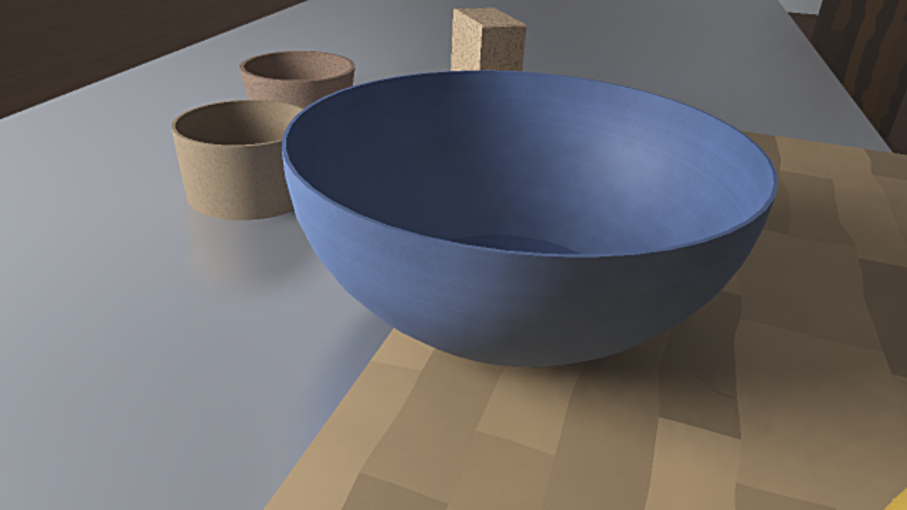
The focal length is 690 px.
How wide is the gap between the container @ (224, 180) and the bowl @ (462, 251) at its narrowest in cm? about 5 cm
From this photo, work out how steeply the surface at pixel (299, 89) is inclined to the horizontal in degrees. about 82 degrees
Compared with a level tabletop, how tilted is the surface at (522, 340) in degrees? about 63 degrees
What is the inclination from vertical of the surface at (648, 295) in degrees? about 10 degrees
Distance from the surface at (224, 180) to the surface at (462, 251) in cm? about 18 cm
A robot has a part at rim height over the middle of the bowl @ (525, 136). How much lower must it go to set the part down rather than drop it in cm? about 6 cm
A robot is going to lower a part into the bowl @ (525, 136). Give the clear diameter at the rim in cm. about 16 cm
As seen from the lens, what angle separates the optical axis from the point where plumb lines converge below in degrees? about 60 degrees
